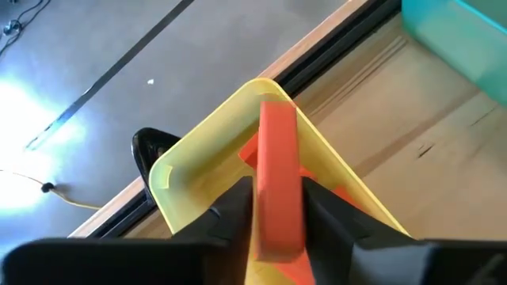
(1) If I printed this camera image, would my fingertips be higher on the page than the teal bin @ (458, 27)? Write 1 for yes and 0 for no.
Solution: 0
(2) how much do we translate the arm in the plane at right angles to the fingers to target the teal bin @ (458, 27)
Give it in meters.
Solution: 0.125 right, 0.071 up
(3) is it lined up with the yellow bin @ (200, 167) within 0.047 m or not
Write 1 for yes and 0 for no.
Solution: 0
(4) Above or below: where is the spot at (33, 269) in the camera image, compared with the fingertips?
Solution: below
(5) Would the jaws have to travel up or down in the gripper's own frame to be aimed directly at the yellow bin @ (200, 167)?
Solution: down
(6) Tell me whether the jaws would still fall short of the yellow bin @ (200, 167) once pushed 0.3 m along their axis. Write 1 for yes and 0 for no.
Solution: 0
